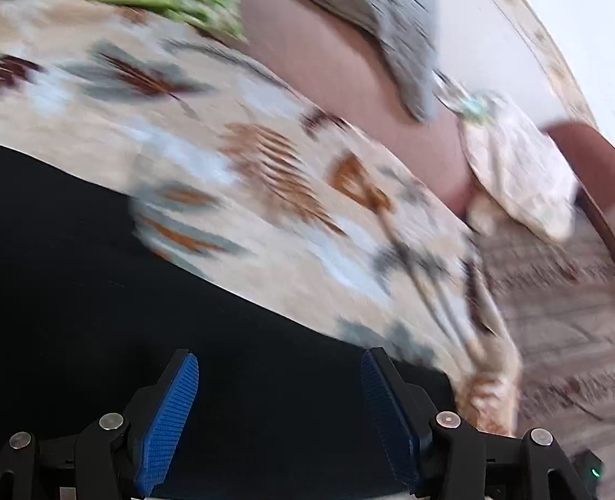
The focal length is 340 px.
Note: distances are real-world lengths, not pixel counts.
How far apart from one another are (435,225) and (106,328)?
552 mm

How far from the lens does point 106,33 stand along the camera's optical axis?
0.299 meters

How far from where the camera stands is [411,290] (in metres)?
0.392

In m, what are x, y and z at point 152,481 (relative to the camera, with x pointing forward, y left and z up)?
(0.062, 0.037, -0.056)

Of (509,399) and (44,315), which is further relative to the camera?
(509,399)

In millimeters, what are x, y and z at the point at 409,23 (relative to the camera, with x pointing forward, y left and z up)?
(477, -184, 393)

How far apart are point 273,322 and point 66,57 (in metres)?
0.335

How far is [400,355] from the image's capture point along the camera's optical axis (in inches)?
11.84

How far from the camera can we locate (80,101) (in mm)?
234

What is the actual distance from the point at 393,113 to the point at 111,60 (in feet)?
1.542

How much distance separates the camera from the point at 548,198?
0.583 m

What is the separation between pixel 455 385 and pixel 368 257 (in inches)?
6.82

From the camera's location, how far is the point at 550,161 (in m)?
0.602

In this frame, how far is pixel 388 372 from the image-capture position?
3.94 inches

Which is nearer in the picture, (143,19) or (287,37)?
(143,19)

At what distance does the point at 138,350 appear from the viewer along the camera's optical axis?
0.518ft

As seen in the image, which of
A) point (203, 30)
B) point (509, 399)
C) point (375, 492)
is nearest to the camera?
point (375, 492)
